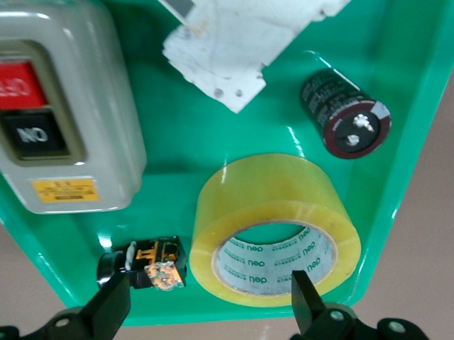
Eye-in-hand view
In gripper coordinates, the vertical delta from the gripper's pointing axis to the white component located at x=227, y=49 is 11.8cm up.
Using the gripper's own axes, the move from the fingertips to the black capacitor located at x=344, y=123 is 6.1cm right, 8.8cm up and 3.7cm back.
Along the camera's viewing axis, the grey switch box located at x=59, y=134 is 12.1cm out.
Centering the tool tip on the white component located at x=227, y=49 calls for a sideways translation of 1.0cm right.
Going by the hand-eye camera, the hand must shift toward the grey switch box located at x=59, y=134 up.
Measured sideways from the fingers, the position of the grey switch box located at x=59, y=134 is 6.4cm left.
